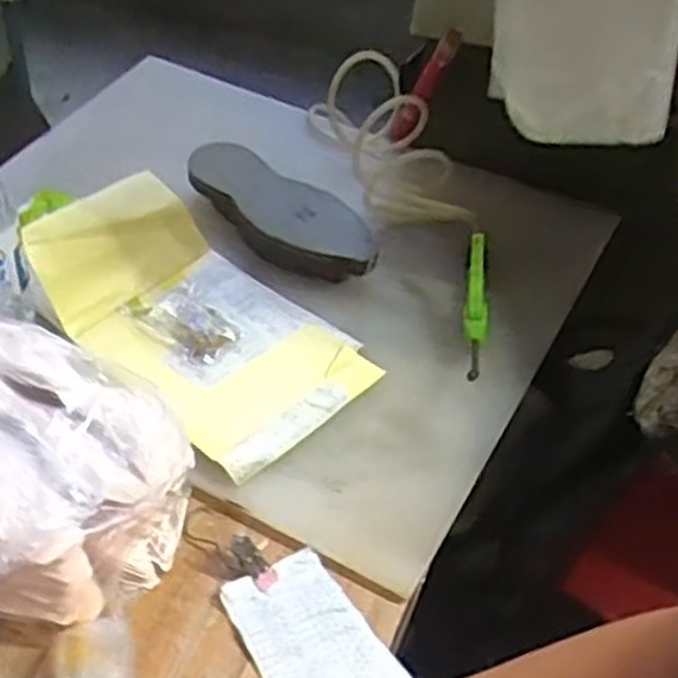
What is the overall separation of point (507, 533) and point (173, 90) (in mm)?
746

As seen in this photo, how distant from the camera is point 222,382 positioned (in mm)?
836

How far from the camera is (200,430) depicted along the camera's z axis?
791 mm

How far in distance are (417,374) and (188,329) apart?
0.238 meters

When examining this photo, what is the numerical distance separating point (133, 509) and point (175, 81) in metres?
0.725

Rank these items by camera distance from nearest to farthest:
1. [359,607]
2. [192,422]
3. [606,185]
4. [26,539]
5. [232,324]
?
[26,539] < [359,607] < [192,422] < [232,324] < [606,185]

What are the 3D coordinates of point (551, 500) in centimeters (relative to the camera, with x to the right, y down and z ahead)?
(19.1, 15.1, 81.0)

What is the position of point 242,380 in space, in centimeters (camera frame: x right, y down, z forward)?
(-9.7, 4.2, 84.0)

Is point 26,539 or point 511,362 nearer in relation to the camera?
point 26,539

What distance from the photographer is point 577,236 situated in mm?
1096

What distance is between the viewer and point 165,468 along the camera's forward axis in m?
0.692

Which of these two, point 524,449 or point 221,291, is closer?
point 524,449

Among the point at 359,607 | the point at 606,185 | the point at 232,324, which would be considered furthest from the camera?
the point at 606,185

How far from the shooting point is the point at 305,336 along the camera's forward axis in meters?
0.886

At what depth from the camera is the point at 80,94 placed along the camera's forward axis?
2404 mm

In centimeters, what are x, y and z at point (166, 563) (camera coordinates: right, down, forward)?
(-14.8, 19.4, 70.9)

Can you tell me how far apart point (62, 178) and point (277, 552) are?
28.85 inches

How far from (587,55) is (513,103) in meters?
0.075

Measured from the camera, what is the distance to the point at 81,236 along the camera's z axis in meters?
0.857

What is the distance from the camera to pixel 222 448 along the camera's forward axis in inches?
30.98

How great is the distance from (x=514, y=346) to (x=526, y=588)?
0.269 metres

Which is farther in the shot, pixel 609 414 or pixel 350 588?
pixel 609 414

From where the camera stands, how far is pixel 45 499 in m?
0.590
